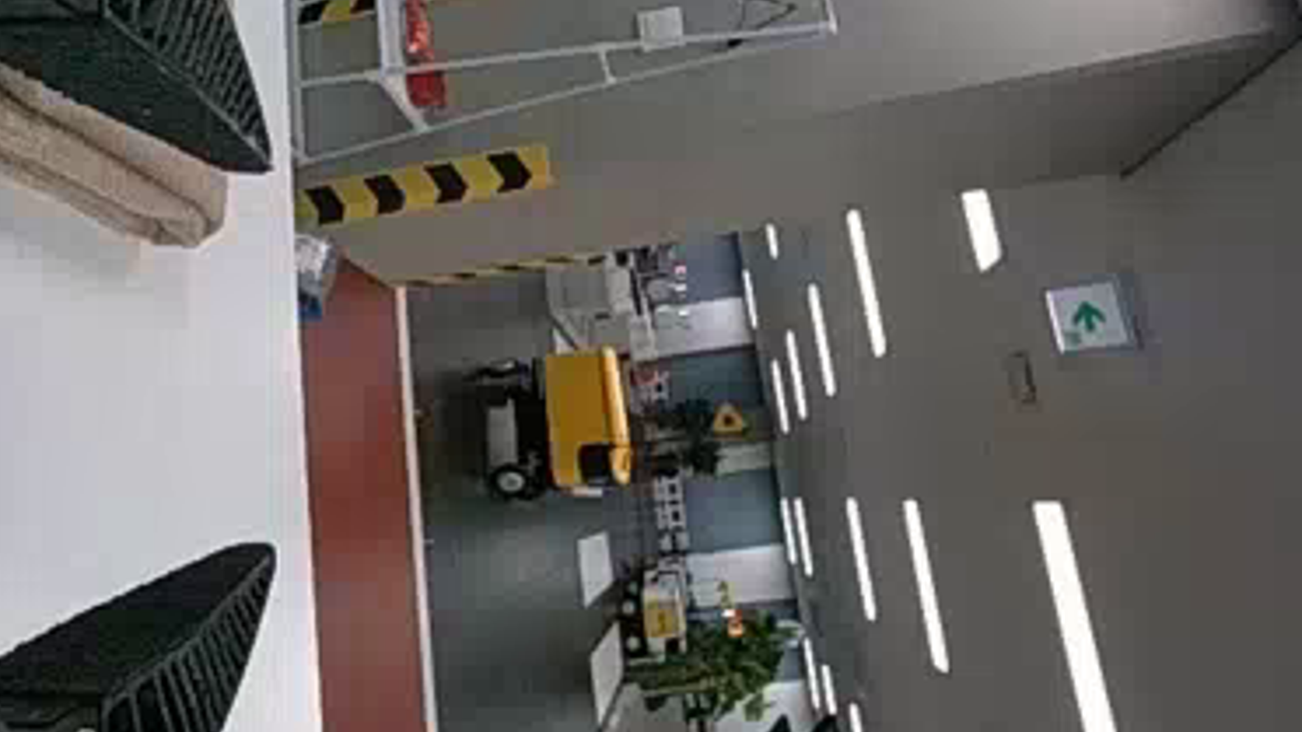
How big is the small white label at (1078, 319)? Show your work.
Actual span ≈ 25.6 cm
Endpoints: (1051, 325), (1126, 311)
Apparent span = √((1126 − 1051)² + (325 − 311)²) = 76 px
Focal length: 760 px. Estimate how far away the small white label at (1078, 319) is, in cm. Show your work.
Depth = focal length × actual span ÷ apparent span = 760 × 25.6 ÷ 76 = 256.0 cm
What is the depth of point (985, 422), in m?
4.26
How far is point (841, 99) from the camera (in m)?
2.02
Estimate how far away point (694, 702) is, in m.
8.74
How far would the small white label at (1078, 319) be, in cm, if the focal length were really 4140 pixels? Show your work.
Depth = focal length × actual span ÷ apparent span = 4140 × 25.6 ÷ 76 = 1394.5 cm
